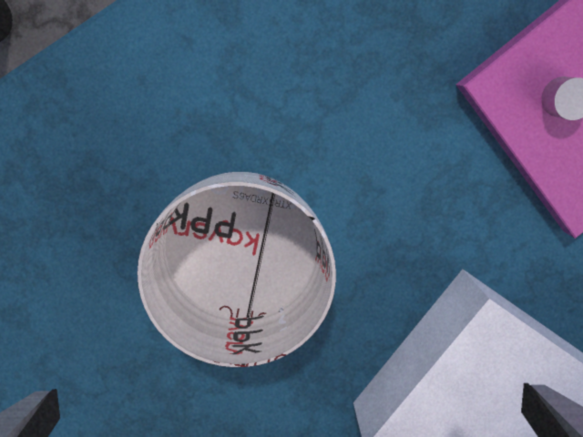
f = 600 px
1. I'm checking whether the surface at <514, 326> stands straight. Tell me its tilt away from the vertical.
90 degrees
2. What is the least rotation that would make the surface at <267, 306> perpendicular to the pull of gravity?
0 degrees
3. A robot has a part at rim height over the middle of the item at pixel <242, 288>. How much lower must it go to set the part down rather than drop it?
2.9 cm
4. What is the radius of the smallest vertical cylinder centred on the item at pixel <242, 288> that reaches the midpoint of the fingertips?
1.4 cm
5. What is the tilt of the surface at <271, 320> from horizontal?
81 degrees
